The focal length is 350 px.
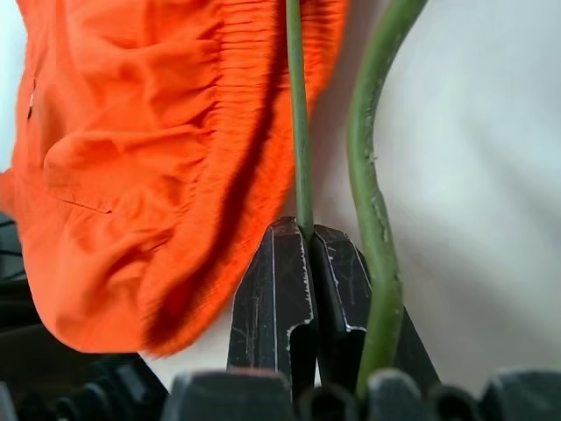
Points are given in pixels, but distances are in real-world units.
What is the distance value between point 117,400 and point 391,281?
32.6 cm

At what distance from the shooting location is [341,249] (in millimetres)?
72

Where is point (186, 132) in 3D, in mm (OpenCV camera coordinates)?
(-31, -26, 119)

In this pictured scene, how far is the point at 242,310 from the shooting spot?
0.066 metres

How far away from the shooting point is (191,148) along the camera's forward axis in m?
0.119

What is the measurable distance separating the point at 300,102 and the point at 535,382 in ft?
0.224

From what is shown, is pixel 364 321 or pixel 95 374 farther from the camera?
pixel 95 374

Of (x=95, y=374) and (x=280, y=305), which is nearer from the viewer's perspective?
(x=280, y=305)

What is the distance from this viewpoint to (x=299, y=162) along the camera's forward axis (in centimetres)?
8.6

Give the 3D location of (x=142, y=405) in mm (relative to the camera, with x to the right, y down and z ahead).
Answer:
(-116, 171, 299)

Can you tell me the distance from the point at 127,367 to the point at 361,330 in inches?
12.82

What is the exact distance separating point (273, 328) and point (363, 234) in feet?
0.070

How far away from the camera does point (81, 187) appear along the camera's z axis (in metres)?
0.172

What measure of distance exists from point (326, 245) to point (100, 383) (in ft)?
1.042

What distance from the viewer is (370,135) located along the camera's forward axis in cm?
5.7

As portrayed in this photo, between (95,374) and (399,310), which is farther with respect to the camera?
(95,374)

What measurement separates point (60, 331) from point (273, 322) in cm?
13.0

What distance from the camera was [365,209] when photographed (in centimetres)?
5.7

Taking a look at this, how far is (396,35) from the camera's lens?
5.4 centimetres

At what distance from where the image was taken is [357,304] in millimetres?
60

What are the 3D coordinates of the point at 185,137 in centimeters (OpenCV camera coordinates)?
(-3.1, -2.5, 12.0)
